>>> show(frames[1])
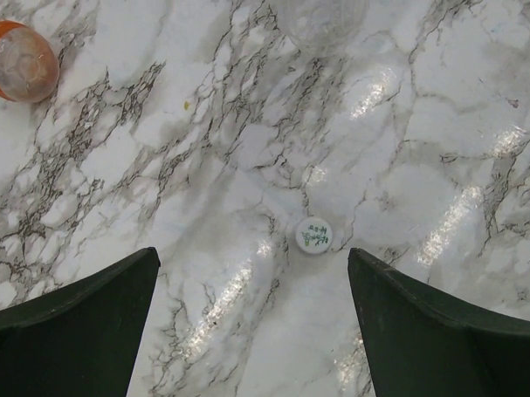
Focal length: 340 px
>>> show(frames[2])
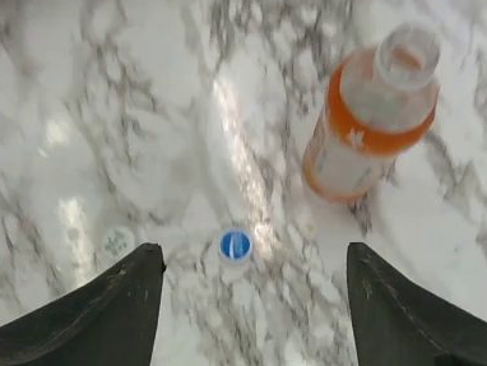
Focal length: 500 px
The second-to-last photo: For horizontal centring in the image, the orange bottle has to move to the right.
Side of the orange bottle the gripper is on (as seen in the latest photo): left
